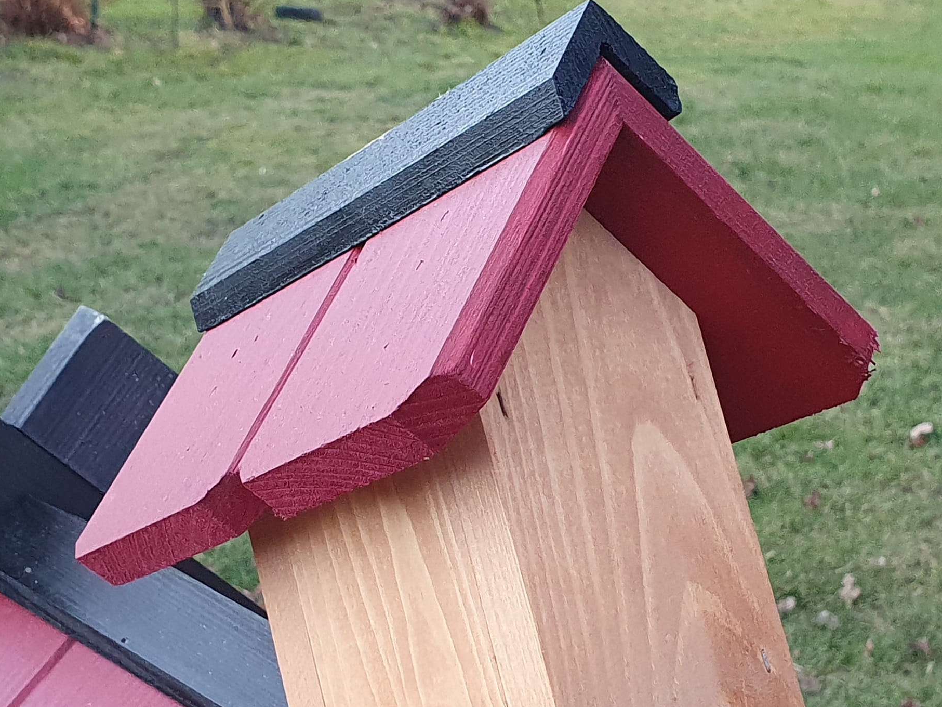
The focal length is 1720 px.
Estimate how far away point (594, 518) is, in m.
0.445
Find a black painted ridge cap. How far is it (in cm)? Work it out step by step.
Pixel: (425, 156)
Edges: (190, 299), (630, 37)
Span in pixels = √((630 - 190)² + (299 - 37)²) = 512 px
True span ≈ 13.1 cm
Distance = focal length · true span / span in pixels = 1720 · 13.1 / 512 = 44.0 cm
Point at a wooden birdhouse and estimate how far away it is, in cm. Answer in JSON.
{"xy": [498, 447], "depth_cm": 42.7}
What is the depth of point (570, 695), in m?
0.429
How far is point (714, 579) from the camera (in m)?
0.468
